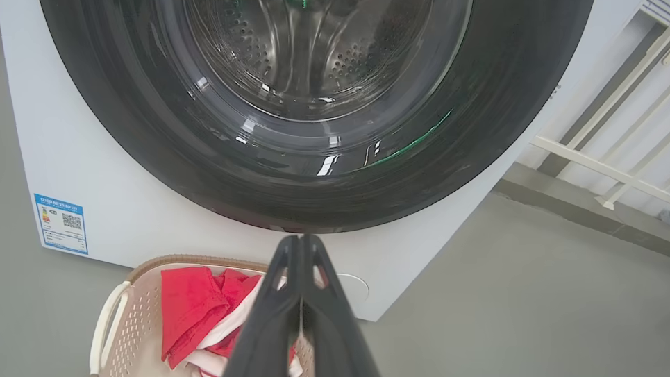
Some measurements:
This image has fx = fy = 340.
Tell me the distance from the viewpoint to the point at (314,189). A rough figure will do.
The point at (314,189) sits about 16 inches away.

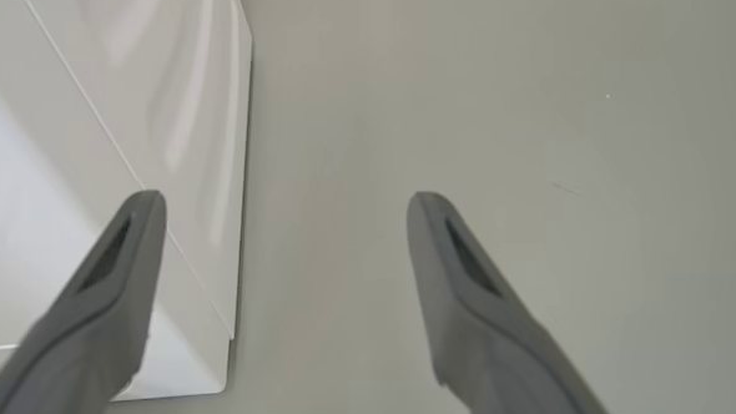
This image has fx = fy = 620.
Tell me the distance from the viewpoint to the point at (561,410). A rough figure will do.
The point at (561,410) sits about 3 inches away.

